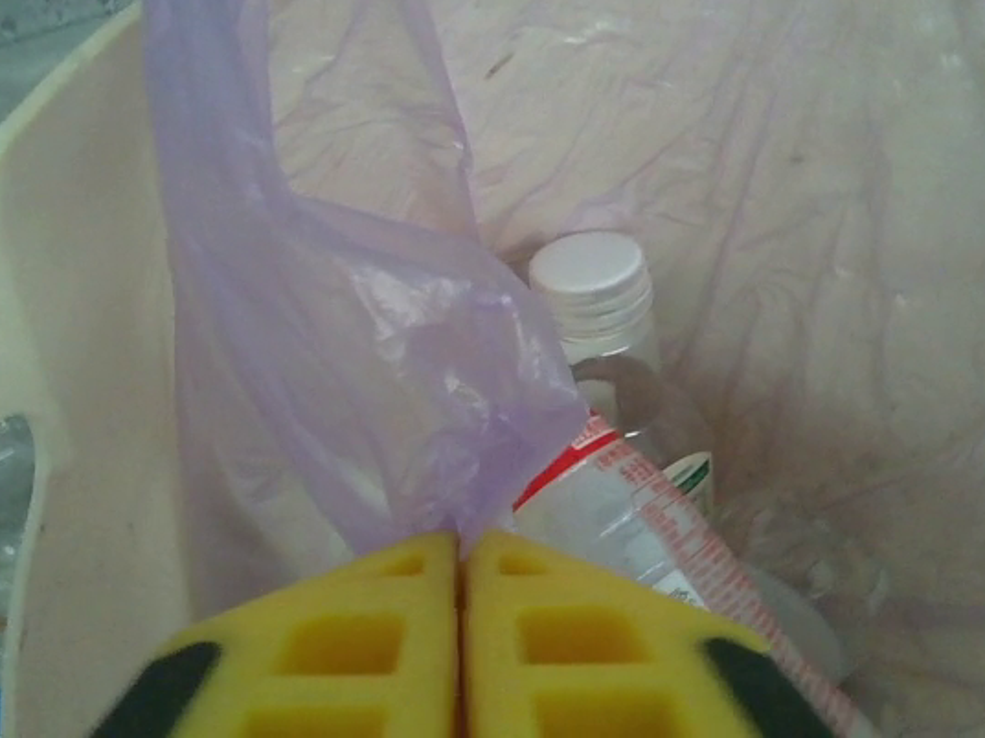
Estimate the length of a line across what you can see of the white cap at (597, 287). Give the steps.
Physical size ≈ 3.7 cm
Edges: (568, 237), (624, 334)
Size in pixels = √((624 - 568)² + (334 - 237)²) = 112 px
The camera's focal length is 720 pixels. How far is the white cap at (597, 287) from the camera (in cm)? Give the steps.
Depth = focal length × physical size / size in pixels = 720 × 3.7 / 112 = 23.8 cm
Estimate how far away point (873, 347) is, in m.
0.224
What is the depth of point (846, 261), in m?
0.219
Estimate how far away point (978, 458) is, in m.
0.210
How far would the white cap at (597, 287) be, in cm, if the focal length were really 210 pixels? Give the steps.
Depth = focal length × physical size / size in pixels = 210 × 3.7 / 112 = 6.9 cm
